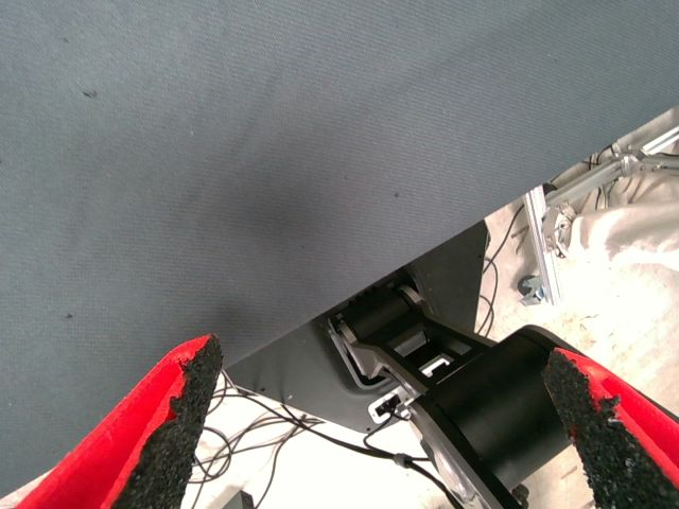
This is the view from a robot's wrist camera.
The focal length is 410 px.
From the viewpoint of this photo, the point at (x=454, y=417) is 0.41 meters away.
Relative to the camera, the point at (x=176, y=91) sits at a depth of 0.11 meters.
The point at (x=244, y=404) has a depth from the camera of 1.11 meters.
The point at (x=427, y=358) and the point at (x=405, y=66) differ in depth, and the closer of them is the point at (x=405, y=66).
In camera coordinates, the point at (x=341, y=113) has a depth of 0.13 meters.
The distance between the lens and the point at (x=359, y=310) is 0.79 meters.
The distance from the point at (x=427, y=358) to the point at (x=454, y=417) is 0.30 meters.
